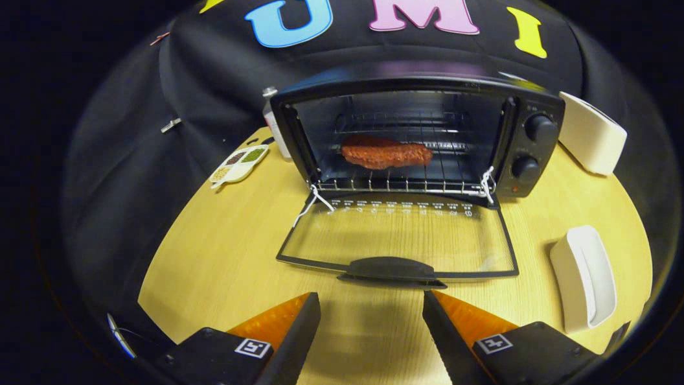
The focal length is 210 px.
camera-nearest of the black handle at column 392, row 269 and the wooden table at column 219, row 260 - the black handle
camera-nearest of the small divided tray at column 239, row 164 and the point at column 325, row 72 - the point at column 325, row 72
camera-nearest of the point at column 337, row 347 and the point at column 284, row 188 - the point at column 337, row 347
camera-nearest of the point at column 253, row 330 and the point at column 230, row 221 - the point at column 253, row 330
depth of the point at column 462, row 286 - 18.3 cm
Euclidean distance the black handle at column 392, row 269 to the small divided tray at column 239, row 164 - 48.5 cm
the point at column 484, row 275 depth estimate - 16.3 cm
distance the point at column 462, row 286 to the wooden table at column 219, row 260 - 36.1 cm
